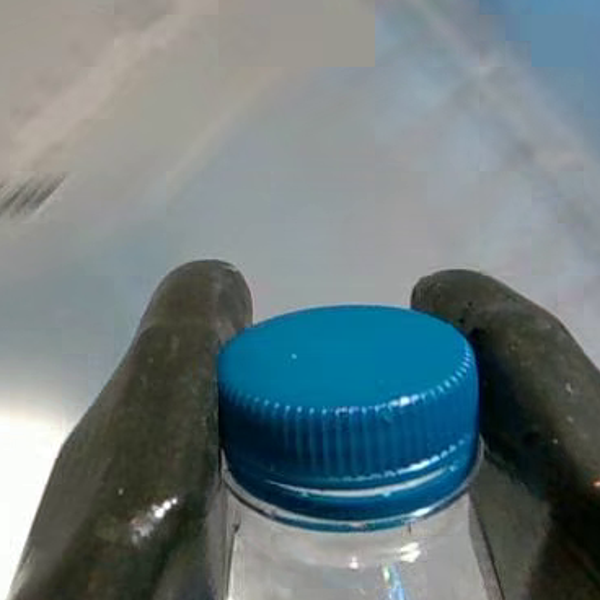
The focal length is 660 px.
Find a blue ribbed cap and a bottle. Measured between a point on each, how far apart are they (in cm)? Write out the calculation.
Blue ribbed cap: pixel (348, 403), depth ≈ 6.3 cm
Bottle: pixel (352, 444), depth ≈ 6.2 cm
Gap in the image plane ≈ 0.4 cm
Depth gap = 6.3 − 6.2 = 0.1 cm
Total distance = √(gap in the image plane² + depth gap²) = √(0.4² + 0.1²) = 0.4 cm
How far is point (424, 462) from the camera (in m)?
0.064
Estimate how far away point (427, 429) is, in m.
0.064
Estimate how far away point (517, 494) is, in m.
0.065
